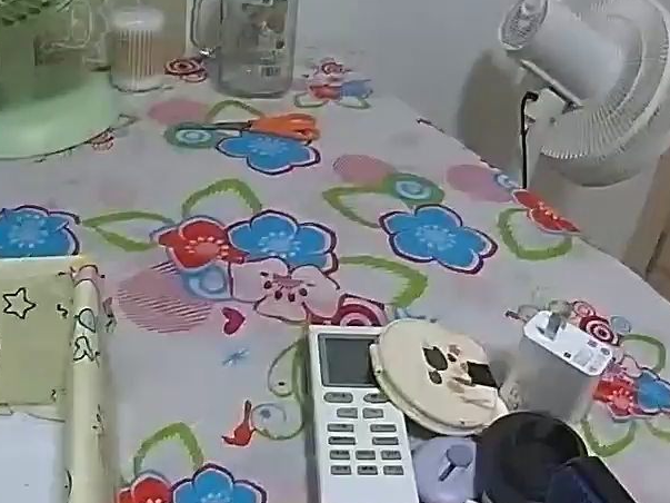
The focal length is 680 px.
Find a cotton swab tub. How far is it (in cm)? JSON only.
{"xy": [138, 49], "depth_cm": 64.7}
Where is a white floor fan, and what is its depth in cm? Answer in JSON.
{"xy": [608, 91], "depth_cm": 79.7}
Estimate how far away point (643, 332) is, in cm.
40.2
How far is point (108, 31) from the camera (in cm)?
65.0
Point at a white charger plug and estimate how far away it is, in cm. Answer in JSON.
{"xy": [558, 370], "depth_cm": 30.8}
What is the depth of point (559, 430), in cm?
29.3
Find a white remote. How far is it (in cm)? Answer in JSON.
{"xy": [358, 425], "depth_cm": 31.1}
